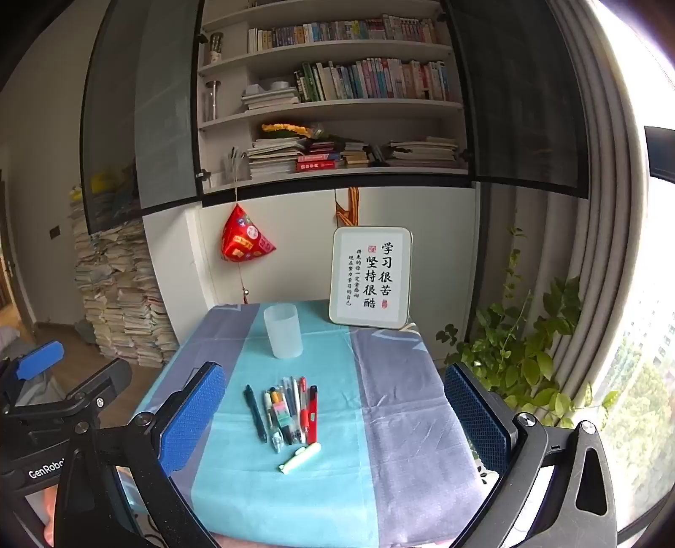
(1) The leafy plant at (519, 354) — depth?
Options: 0.556 metres | 1.125 metres
Solution: 0.556 metres
(2) Please report the distance between the lens and the surface at (532, 358).
Options: 0.811 metres | 0.527 metres
Solution: 0.527 metres
(3) Based on this photo, what's the distance between the leafy plant at (519, 354) and the surface at (515, 104)?
Options: 0.747 metres | 0.366 metres
Solution: 0.747 metres
(4) Of the surface at (125, 310) and the surface at (332, 221), which lies nearer to the camera?
Options: the surface at (332, 221) | the surface at (125, 310)
Solution: the surface at (332, 221)
